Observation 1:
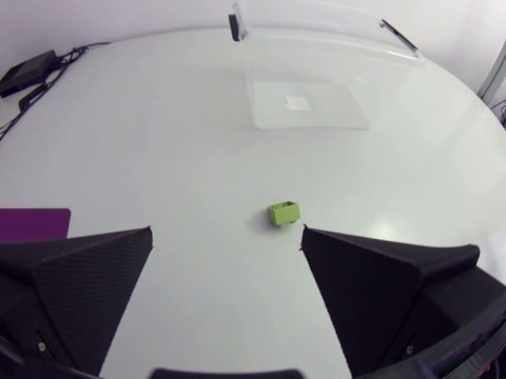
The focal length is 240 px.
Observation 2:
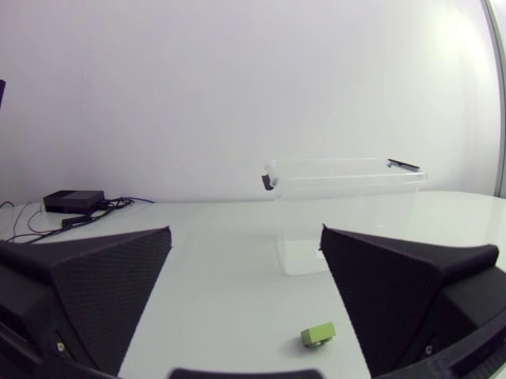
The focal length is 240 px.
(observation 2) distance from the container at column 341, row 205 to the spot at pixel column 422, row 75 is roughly 82 centimeters
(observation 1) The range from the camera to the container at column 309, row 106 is 35 centimeters.
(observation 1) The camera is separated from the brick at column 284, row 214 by 28 centimeters.
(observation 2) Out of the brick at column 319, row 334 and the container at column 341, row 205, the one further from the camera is the container.
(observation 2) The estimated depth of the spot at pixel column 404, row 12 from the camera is 63 centimeters.
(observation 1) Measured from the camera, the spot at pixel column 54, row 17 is 38 centimeters away.
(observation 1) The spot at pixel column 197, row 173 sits 34 centimeters from the camera.
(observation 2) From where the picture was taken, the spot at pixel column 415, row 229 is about 52 centimeters away.
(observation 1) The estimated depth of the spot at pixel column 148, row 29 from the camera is 54 centimeters.
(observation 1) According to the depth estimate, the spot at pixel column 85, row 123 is 37 centimeters from the camera.
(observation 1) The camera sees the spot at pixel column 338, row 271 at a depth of 8 centimeters.
